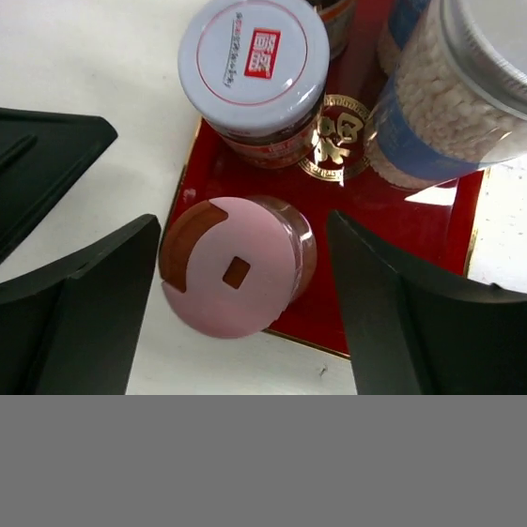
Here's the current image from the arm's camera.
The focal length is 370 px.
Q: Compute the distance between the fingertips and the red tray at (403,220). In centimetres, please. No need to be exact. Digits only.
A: 12
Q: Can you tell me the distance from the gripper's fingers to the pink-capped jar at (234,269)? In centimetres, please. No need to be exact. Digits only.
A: 3
